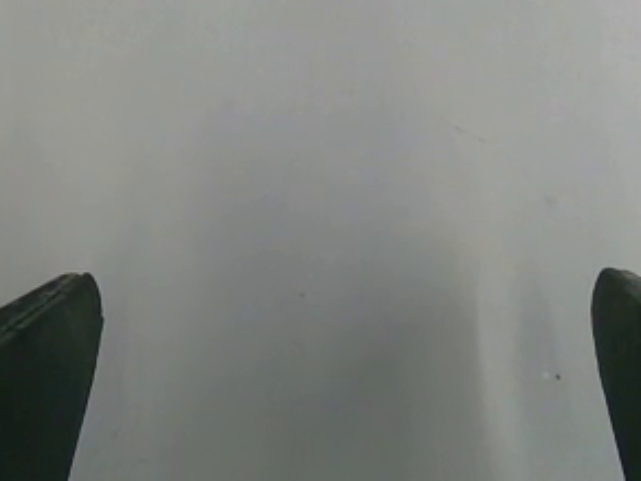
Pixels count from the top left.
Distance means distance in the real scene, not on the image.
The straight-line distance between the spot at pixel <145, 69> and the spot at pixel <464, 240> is 8.7 centimetres.
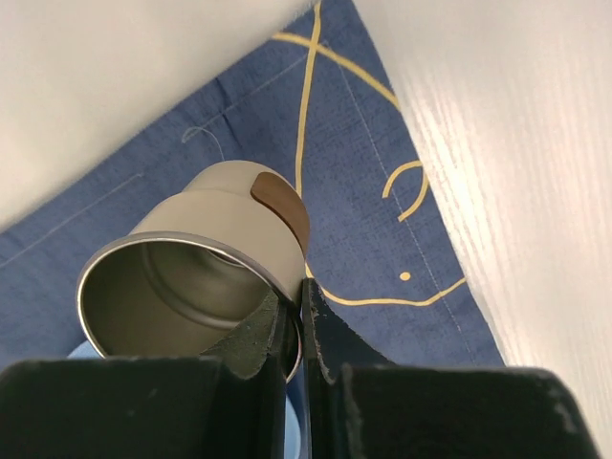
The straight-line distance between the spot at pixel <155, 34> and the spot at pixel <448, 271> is 23.0 centimetres.
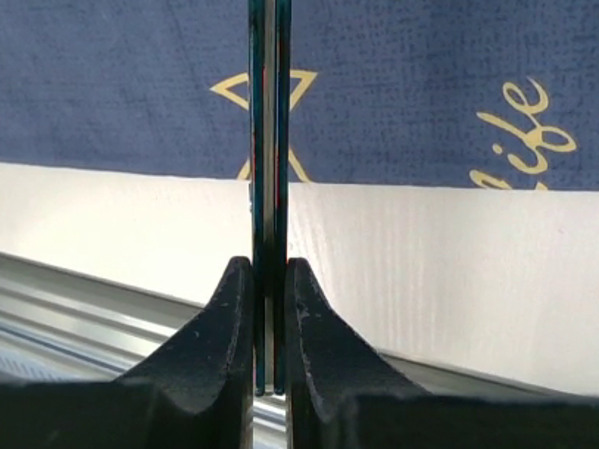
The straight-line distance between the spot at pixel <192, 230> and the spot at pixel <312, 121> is 10.9 centimetres.
